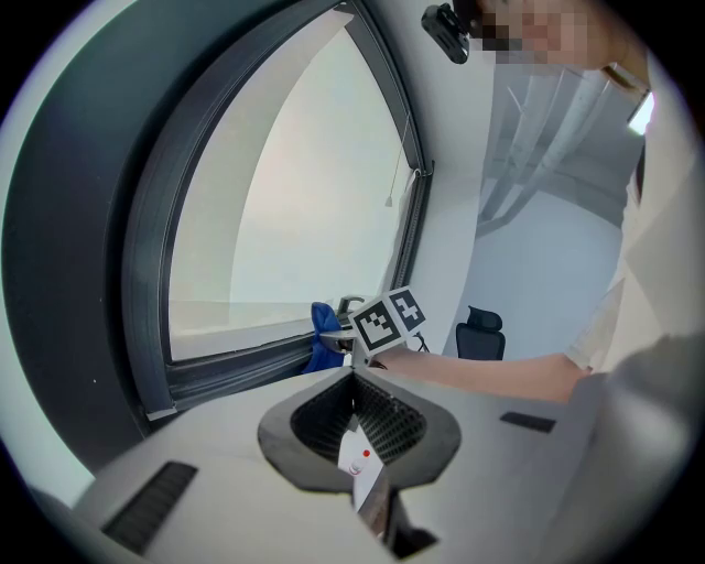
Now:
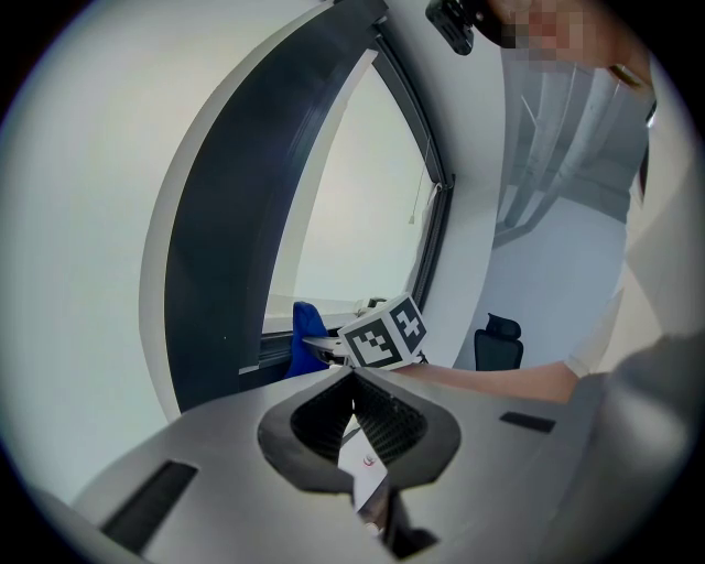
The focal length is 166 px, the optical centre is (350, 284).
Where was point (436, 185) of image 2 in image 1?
[415, 171]
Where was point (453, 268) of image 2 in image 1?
[433, 260]
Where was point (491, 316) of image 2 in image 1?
[472, 309]
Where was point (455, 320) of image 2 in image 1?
[437, 315]
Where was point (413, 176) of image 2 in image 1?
[390, 157]
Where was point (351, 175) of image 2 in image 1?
[312, 140]
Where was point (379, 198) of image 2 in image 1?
[349, 175]
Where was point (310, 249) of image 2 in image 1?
[249, 235]
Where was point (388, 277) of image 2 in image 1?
[362, 271]
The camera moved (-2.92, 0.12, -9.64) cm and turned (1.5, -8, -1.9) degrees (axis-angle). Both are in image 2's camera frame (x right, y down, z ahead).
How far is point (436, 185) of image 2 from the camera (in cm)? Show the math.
Match in image 1: (415, 171)
Lens distortion: too large to triangulate
Estimated depth ≈ 75.9 cm
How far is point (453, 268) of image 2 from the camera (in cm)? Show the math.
Match in image 1: (433, 260)
Lens distortion: too large to triangulate
Estimated depth ≈ 78.5 cm
